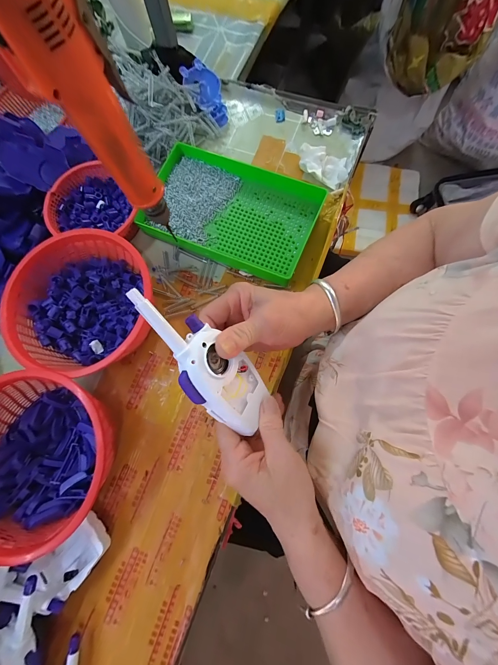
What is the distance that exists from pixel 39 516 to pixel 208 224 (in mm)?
414

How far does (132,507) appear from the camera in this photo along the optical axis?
0.33 metres

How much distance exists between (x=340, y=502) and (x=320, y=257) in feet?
0.99

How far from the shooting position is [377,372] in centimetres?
22.4

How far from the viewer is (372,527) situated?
0.19 meters

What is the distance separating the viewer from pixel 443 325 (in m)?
0.19

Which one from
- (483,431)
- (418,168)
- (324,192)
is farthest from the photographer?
(418,168)

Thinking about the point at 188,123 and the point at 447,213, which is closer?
the point at 447,213

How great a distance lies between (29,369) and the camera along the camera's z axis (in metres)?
0.29

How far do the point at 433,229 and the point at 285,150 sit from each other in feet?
0.88

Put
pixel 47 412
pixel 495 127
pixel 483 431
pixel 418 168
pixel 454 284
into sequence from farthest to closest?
pixel 418 168 > pixel 495 127 > pixel 47 412 > pixel 454 284 > pixel 483 431

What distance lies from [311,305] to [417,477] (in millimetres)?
159

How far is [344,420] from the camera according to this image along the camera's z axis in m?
0.26

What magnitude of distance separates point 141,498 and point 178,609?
124 millimetres

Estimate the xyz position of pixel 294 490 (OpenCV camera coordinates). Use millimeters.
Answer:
(38, 132, 220)

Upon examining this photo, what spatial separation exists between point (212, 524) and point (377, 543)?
0.668 ft

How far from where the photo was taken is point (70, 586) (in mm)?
288

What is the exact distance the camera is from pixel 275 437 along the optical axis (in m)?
0.24

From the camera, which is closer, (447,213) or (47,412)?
(447,213)

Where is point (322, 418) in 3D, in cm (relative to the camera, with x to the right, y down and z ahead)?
(7.9, 9.2, 28.2)

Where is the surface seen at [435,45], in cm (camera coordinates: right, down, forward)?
(60.6, -93.0, 85.8)

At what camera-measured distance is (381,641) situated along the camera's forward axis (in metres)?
0.21
